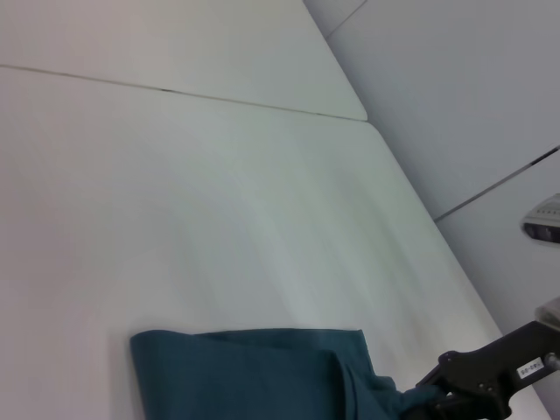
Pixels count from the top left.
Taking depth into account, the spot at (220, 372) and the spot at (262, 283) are 12.0 cm apart.
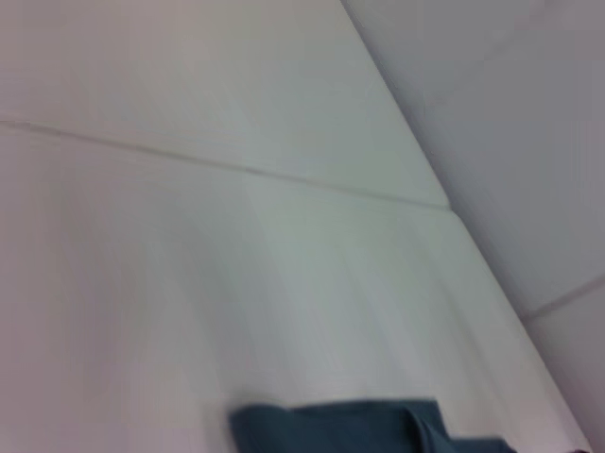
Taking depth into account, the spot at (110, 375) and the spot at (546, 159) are 73.5 cm apart.
